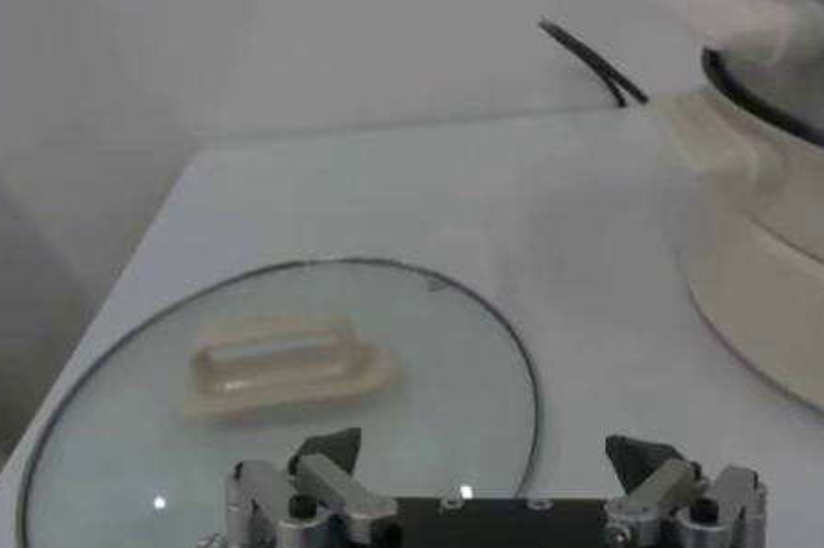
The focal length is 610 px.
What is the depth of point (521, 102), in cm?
63.8
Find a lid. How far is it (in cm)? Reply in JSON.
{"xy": [321, 347], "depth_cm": 32.3}
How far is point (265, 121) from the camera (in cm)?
62.8
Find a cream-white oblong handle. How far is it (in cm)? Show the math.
Location: (284, 360)
Endpoints: (192, 373), (377, 346)
Apparent size = √((377 - 192)² + (373 - 346)²) = 187 px
Physical size ≈ 9.9 cm
Depth = focal length · physical size / apparent size = 610 · 9.9 / 187 = 32.3 cm
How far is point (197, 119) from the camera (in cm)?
62.0
